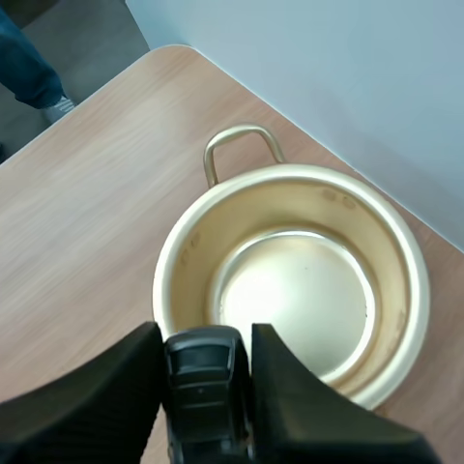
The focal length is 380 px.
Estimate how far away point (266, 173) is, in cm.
25.6
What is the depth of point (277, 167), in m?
0.26
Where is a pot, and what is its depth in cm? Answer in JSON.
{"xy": [293, 246], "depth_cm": 29.9}
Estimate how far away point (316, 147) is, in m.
0.34
